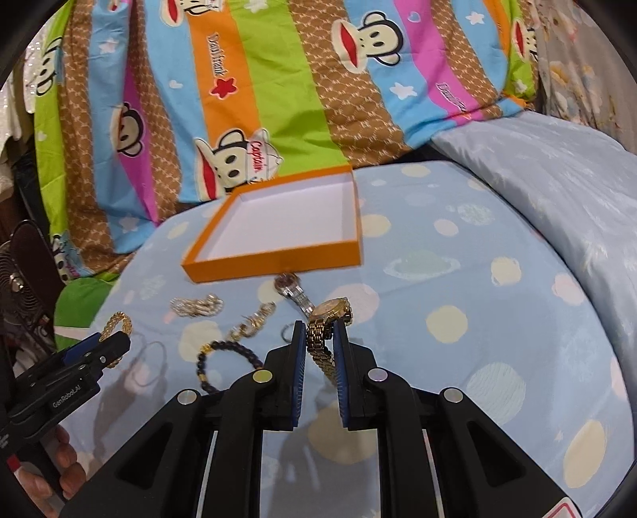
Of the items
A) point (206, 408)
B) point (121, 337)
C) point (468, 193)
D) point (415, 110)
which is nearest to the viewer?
point (206, 408)

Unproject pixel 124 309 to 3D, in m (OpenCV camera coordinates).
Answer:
(-0.300, 0.063, 0.289)

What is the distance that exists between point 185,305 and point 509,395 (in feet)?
1.03

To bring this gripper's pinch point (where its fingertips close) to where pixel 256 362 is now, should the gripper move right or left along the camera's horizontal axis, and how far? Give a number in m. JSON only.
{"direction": "left", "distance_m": 0.051}

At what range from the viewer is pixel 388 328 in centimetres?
18.5

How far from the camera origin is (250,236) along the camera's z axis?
0.33 m

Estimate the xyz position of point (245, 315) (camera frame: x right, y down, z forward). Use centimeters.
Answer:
(-7.2, 4.6, 23.0)

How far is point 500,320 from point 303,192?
0.34 metres

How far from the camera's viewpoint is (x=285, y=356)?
0.09 m

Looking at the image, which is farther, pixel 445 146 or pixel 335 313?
pixel 445 146

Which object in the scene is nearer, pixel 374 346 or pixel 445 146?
pixel 374 346

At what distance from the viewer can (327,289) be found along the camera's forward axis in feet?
0.76

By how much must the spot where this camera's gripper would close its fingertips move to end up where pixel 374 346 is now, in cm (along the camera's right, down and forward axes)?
(4.0, 2.2, 4.9)

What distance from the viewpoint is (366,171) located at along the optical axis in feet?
1.36

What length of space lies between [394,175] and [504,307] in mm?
286

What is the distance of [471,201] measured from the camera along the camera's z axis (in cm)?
28.1

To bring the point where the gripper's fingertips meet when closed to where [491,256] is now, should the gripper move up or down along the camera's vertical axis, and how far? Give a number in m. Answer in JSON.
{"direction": "up", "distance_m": 0.048}

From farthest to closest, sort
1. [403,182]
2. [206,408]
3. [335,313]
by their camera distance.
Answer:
[403,182] > [335,313] > [206,408]

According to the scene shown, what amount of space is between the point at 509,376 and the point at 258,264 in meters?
0.25

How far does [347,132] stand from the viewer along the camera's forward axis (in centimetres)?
48.0

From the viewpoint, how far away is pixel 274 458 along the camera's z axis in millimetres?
128

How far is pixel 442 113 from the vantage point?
0.43 metres

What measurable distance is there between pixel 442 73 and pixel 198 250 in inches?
28.35

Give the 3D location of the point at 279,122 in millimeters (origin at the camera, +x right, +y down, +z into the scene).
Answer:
(-91, -330, 488)

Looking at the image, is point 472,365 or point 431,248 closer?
point 472,365

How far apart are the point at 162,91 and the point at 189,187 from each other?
0.967 ft

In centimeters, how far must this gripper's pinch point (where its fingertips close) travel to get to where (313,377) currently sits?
6.0
